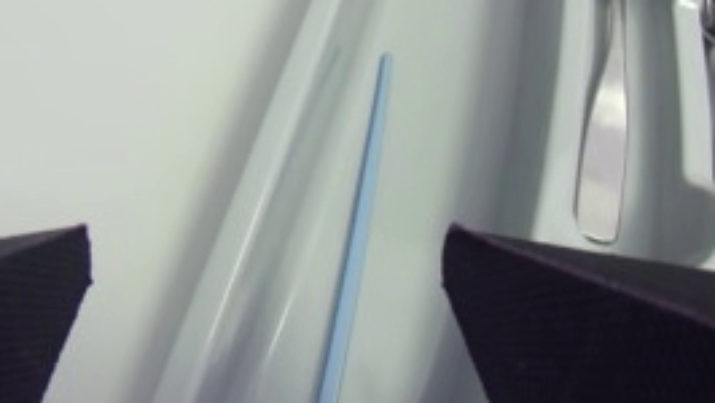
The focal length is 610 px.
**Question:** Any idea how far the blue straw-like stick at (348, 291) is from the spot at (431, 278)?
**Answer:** about 1.1 in

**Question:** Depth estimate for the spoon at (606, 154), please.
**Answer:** about 9.0 in

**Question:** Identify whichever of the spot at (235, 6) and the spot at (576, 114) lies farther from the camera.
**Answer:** the spot at (235, 6)

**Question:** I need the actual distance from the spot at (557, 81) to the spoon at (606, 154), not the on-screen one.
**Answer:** about 2.4 in

